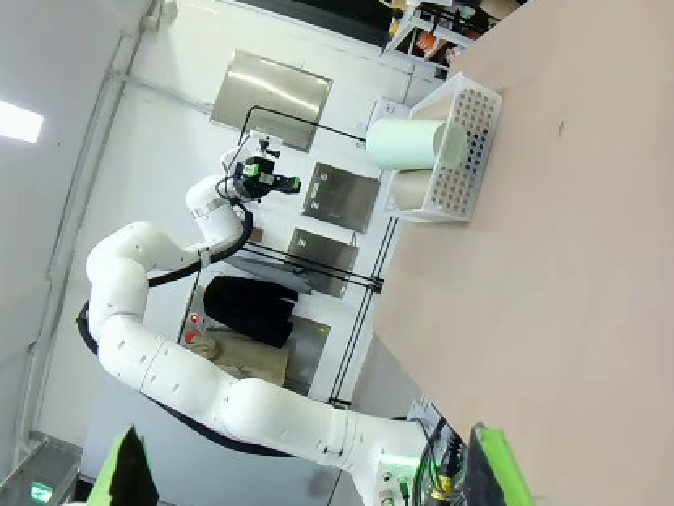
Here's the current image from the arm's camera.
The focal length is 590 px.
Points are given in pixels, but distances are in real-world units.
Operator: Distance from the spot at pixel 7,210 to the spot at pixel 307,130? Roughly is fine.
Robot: roughly 2.2 m
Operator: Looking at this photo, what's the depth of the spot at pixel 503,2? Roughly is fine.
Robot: roughly 2.4 m
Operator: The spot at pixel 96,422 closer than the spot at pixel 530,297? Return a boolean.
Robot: false
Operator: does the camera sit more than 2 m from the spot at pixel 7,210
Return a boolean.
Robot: true
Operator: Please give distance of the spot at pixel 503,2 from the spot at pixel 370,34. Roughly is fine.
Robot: roughly 2.0 m
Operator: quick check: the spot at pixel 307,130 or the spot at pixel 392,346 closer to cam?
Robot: the spot at pixel 392,346
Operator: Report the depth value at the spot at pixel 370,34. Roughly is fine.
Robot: roughly 4.3 m
